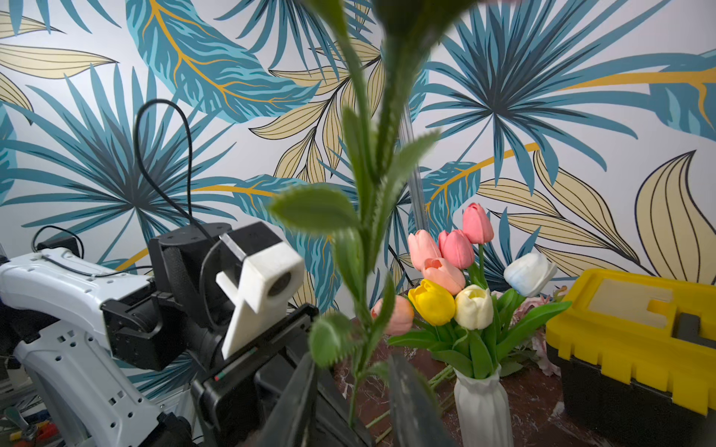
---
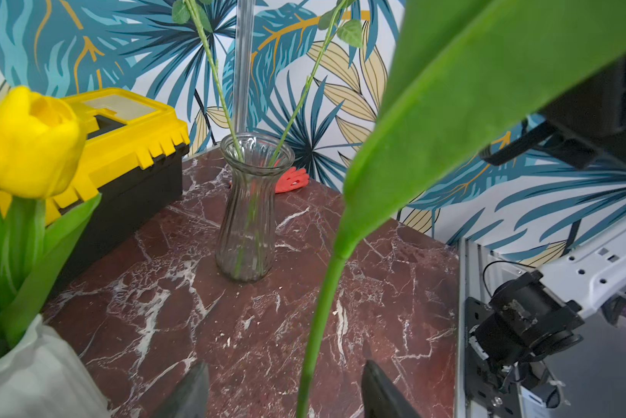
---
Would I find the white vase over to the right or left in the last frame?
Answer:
left
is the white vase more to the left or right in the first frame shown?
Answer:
right
